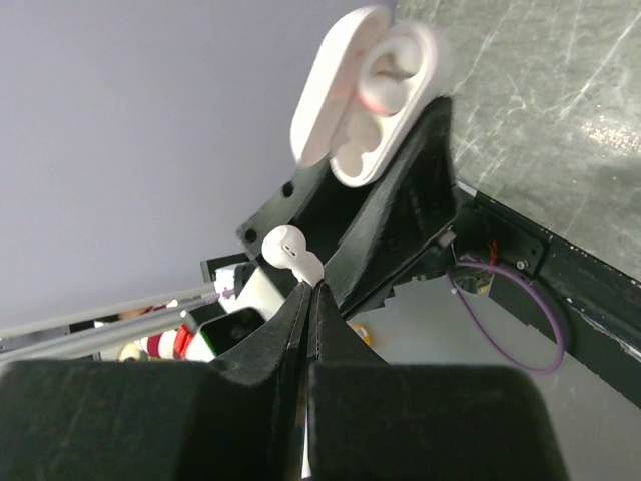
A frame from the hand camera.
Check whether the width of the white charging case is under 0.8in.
no

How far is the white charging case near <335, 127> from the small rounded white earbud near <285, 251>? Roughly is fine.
2in

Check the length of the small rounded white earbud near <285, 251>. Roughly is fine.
1in

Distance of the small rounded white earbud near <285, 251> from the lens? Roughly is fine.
5in

